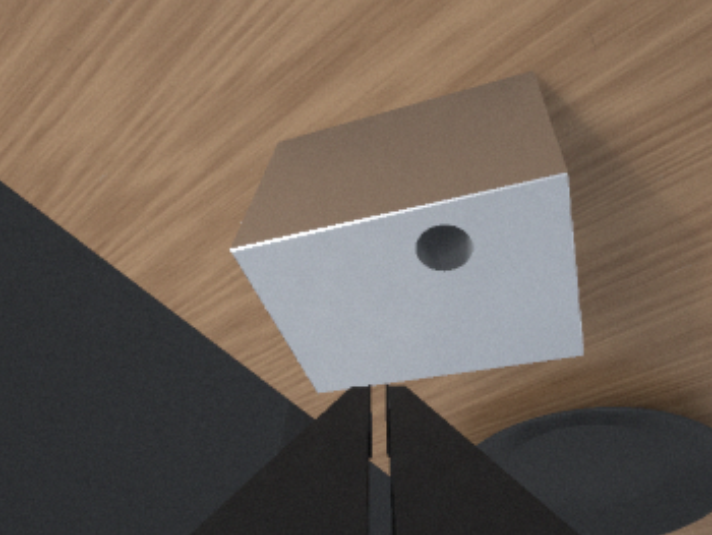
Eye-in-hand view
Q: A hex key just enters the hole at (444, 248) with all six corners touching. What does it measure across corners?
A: 0.7 inches.
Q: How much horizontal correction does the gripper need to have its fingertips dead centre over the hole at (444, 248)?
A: 0.6 inches.
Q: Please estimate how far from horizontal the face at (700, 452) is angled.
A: 22°.
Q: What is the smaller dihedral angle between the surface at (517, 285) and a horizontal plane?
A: 0°.
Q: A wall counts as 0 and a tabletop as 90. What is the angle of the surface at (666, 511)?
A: 68°.
